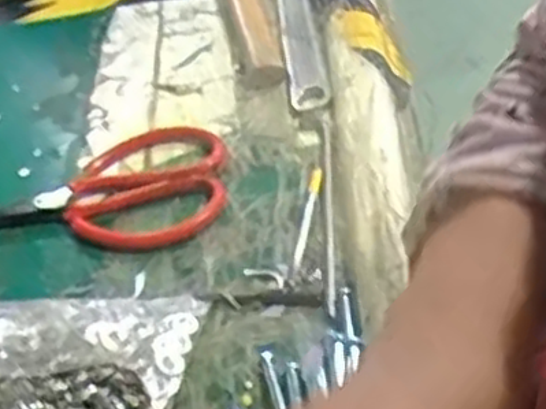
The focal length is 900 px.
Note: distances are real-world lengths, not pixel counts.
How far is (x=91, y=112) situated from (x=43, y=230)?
0.381 feet

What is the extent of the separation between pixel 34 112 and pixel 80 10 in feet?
0.500

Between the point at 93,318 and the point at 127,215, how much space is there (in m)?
0.094

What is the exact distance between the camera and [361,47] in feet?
2.133

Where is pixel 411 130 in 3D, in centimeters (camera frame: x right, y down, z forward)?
(9.4, -5.0, 60.7)

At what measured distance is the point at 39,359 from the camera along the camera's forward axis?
0.504 meters

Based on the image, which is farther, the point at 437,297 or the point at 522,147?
the point at 522,147

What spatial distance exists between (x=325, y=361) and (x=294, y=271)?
7.8cm

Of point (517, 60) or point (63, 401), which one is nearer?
point (517, 60)

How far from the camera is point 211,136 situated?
637 millimetres

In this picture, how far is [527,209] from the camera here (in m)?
0.341

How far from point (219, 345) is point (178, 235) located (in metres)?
0.094

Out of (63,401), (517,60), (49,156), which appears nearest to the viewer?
(517,60)

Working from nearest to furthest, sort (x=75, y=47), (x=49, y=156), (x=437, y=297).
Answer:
(x=437, y=297) → (x=49, y=156) → (x=75, y=47)

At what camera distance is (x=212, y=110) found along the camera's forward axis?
662mm

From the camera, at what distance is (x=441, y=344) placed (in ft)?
0.953

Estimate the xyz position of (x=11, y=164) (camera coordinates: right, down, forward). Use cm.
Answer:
(-18.8, -3.0, 68.0)

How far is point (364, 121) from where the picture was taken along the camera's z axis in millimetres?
583

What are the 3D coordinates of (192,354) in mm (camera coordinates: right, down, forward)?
(-42, 80, 502)

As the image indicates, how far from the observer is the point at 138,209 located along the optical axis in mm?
599

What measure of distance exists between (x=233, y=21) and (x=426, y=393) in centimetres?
51.4

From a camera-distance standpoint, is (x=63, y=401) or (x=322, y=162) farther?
(x=322, y=162)

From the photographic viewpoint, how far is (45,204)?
2.053 ft
